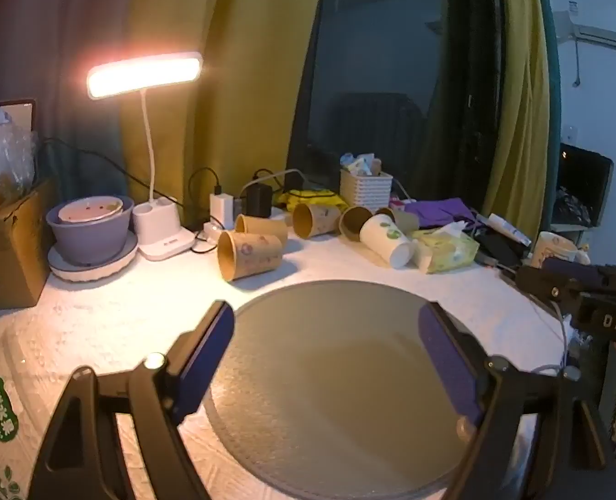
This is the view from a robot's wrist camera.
The depth at the white cup at (386, 235) is 46 cm.
The camera's distance to the brown cup at (250, 255) comes out to 38 cm.
Point (304, 448) has a depth from the camera of 18 cm.
The straight-line distance between the white cup at (386, 235) and point (412, 165) is 72 cm.
From the camera's viewpoint, the farther of point (207, 174) and point (110, 92) is point (207, 174).
The z-distance from the camera to point (408, 11) is 69 cm.
